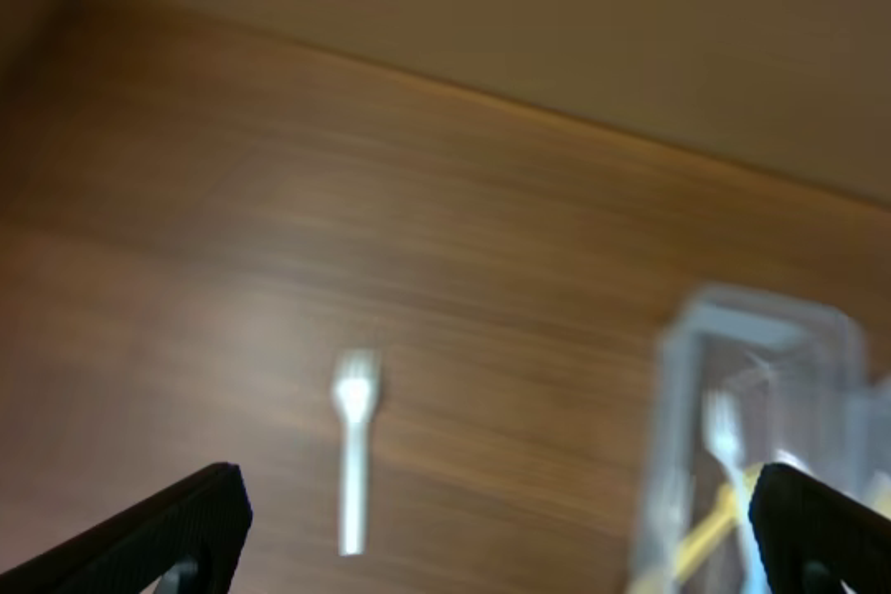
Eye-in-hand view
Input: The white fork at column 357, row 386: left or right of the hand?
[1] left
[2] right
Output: [1]
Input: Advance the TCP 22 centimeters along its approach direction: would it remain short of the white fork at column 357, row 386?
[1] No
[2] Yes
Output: [2]
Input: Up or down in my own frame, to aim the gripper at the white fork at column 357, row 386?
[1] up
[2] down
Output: [2]
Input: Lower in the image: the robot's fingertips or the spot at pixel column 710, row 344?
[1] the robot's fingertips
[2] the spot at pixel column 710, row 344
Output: [1]
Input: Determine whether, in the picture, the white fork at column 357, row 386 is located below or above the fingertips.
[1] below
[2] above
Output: [2]
